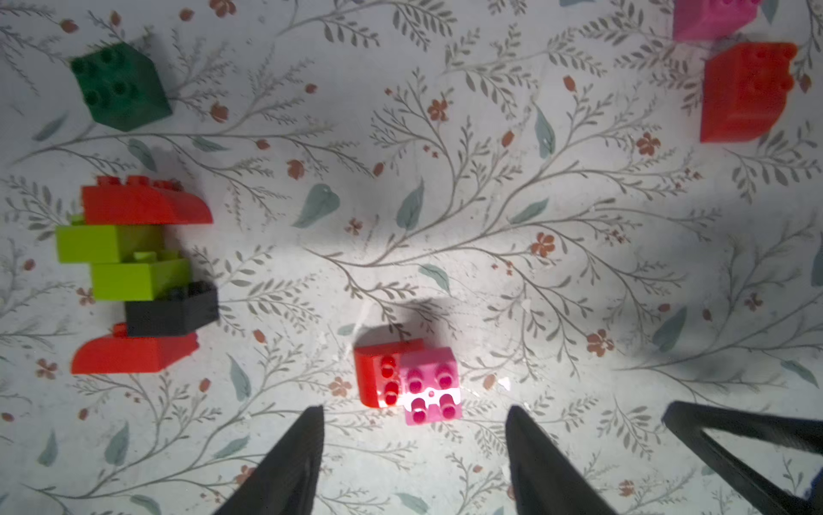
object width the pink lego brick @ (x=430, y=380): 0.03 m.
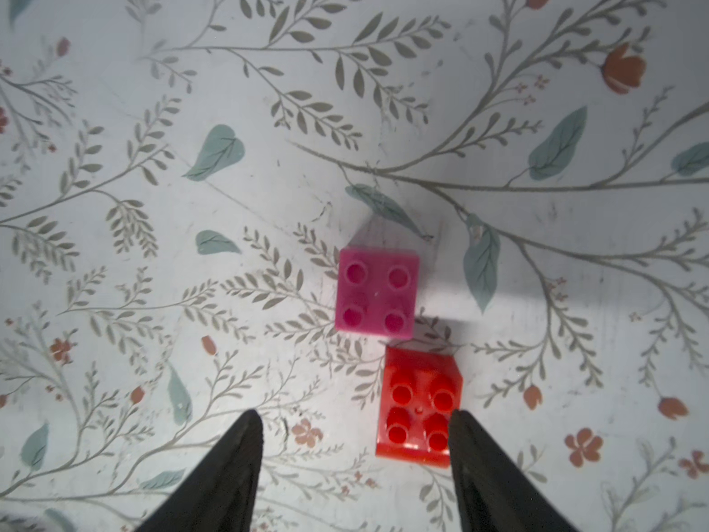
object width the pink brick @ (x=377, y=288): 0.03 m.
